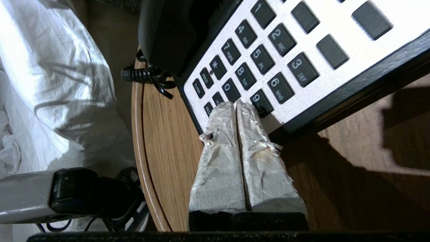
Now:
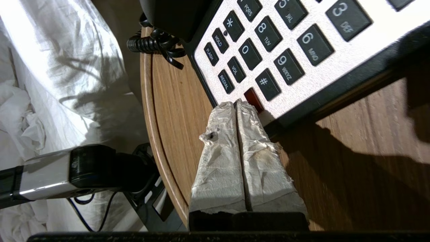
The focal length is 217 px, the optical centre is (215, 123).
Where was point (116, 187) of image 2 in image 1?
[95, 213]
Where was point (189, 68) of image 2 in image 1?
[178, 97]
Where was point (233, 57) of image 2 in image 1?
[217, 92]
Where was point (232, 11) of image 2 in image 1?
[217, 56]
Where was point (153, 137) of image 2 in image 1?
[139, 161]
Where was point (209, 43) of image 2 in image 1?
[197, 79]
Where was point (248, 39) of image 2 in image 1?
[230, 78]
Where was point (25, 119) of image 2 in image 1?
[0, 140]
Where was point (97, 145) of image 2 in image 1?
[80, 169]
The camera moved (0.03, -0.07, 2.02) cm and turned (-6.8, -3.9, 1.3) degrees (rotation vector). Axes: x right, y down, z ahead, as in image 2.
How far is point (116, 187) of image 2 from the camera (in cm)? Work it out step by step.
Same point in image 1: (95, 213)
Lens distortion: small
With the camera's turn undone = (95, 213) rotated by (6.8, 3.9, -1.3) degrees = (120, 184)
Shift in x = 120 - 116 = 4 px, too small to triangulate
Estimated depth ≈ 44.5 cm
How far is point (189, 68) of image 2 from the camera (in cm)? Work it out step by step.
Same point in image 1: (178, 97)
Lens distortion: small
With the camera's turn undone = (178, 97) rotated by (6.8, 3.9, -1.3) degrees = (192, 71)
Shift in x = 192 - 189 = 3 px, too small to triangulate
Estimated depth ≈ 21.0 cm
